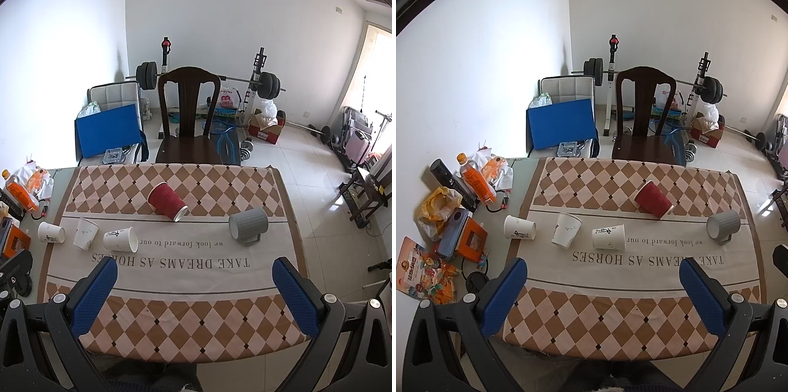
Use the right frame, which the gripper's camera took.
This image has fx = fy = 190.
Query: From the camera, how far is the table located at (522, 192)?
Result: 66.2 centimetres
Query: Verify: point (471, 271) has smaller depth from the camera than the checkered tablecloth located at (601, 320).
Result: no
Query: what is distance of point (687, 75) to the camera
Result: 166.5 centimetres
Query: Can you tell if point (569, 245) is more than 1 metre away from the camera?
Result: no
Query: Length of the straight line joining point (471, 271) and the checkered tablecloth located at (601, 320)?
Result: 44.1 centimetres
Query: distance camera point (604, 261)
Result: 50.6 centimetres
